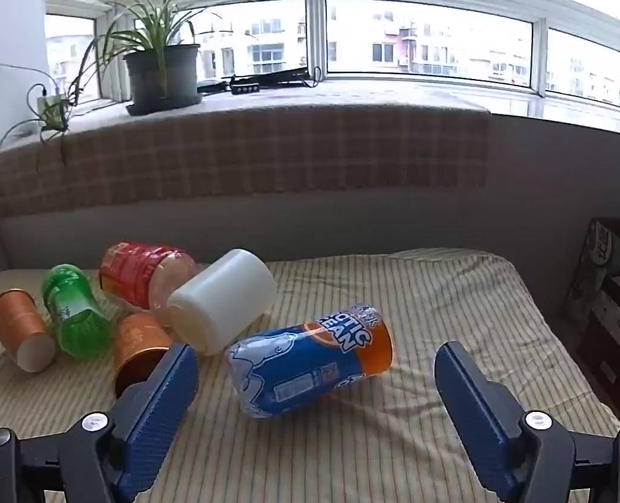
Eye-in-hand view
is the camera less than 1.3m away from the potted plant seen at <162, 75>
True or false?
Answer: true
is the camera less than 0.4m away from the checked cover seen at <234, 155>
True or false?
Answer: false
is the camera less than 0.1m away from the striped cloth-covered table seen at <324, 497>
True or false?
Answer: false
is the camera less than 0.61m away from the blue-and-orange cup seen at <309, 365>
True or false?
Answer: true
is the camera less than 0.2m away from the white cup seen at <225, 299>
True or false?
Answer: false
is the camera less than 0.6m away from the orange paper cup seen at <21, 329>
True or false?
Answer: true
